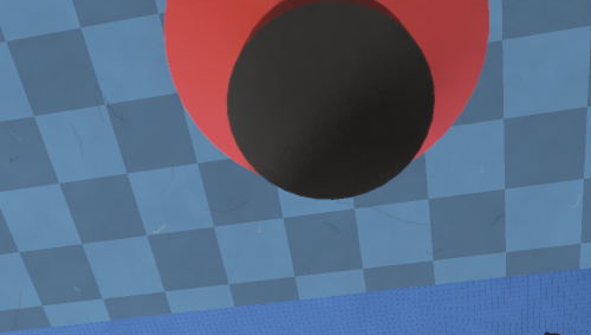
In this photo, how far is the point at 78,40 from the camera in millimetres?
221

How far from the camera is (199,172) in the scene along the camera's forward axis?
24.3 cm

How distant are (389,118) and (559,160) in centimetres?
18.1

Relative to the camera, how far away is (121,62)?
8.81 inches

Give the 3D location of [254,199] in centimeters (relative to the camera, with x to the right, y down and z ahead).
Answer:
(-1.8, 1.4, 24.8)

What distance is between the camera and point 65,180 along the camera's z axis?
0.25 metres

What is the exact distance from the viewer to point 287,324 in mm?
1410

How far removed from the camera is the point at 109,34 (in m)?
0.22

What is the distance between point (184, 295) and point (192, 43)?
184 millimetres

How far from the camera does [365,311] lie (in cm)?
138.6

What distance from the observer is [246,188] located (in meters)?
0.25

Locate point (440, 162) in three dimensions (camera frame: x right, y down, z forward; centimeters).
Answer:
(6.0, -0.2, 23.8)
